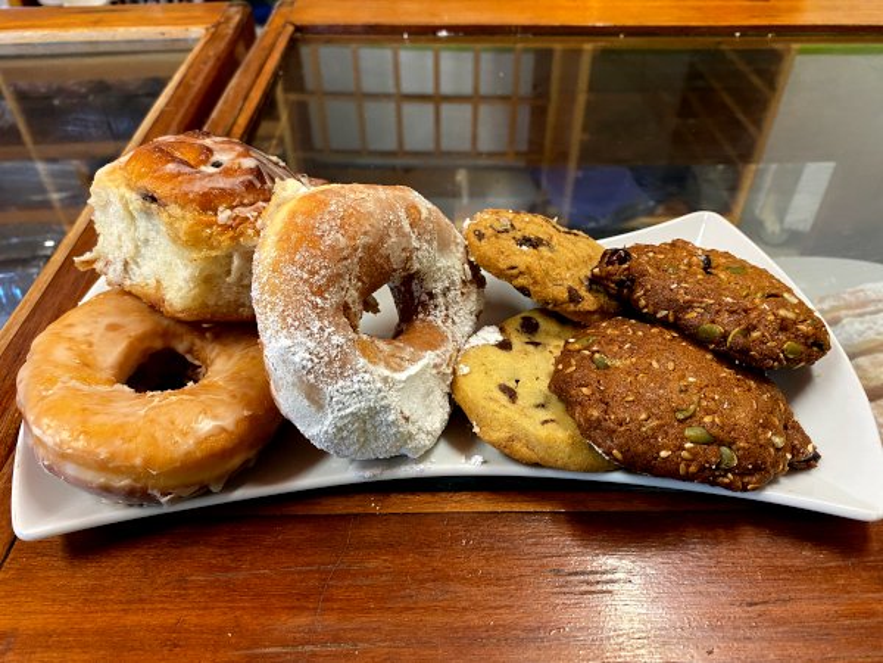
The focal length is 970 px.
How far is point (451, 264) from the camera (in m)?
0.384
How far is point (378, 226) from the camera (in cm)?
34.7
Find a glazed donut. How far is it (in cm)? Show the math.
Location: (331, 305)
Endpoints: (346, 184), (378, 455)
Span in pixels = sqrt((378 - 346)^2 + (455 - 184)^2) = 273 px
Actual span ≈ 9.6 cm
Distance from the camera = focal length * actual span / span in pixels = 970 * 9.6 / 273 = 34.1 cm
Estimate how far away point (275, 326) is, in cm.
32.2
